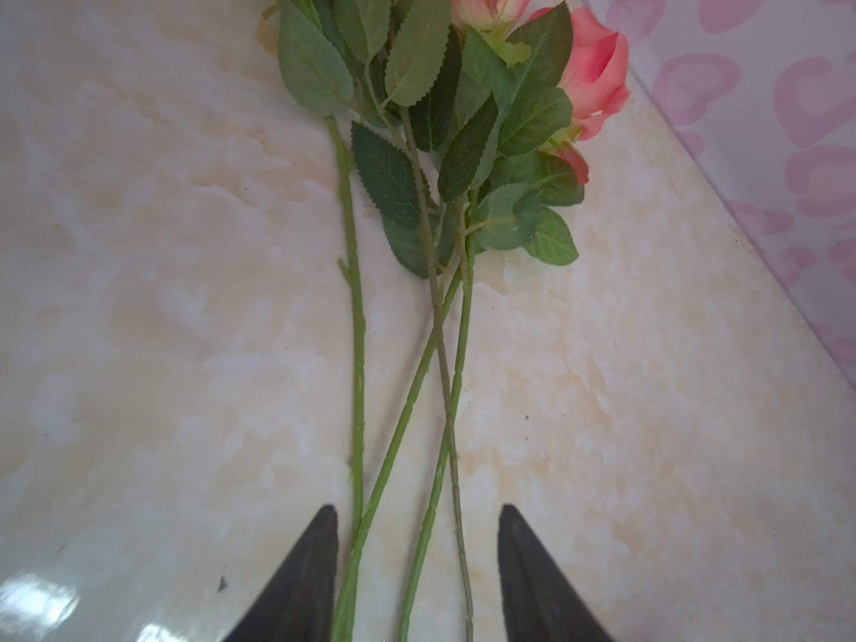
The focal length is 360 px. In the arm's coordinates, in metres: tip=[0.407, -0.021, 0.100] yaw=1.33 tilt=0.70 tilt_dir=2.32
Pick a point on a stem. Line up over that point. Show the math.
Stem: at (349, 589)
Spot straight below the gripper: (332, 450)
Gap right in the image: about 0.009 m
Gap up in the image: about -0.061 m
Image right, in the arm's axes = (cos(yaw), sin(yaw)) = (cos(1.33), sin(1.33)) = (0.238, 0.971)
Image up, in the arm's axes = (-sin(yaw), cos(yaw)) = (-0.971, 0.238)
Move = gap right * image right + gap up * image up = 0.009 * (0.238, 0.971) + (-0.061) * (-0.971, 0.238) = (0.061, -0.006) m
New position = tip + move = (0.407, -0.021) + (0.061, -0.006) = (0.468, -0.027) m
Distance to move = sqrt(0.061^2 + (-0.006)^2) = 0.061 m
Already lined up (within 0.02 m)? 0.061 >= 0.02, so no
